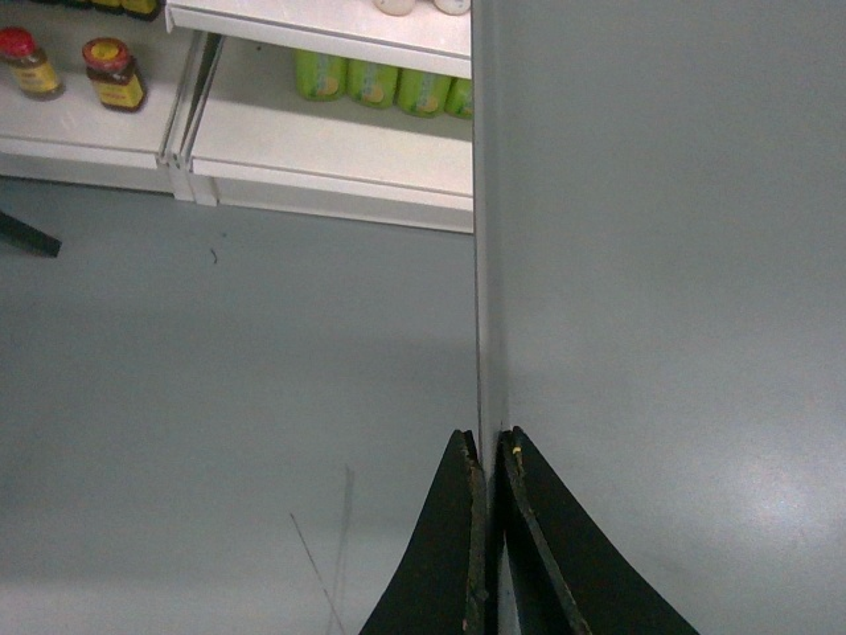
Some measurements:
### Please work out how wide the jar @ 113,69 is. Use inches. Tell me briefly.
The width of the jar @ 113,69 is 3.0 in.

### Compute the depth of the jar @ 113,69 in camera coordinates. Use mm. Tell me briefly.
The camera sees the jar @ 113,69 at a depth of 874 mm.

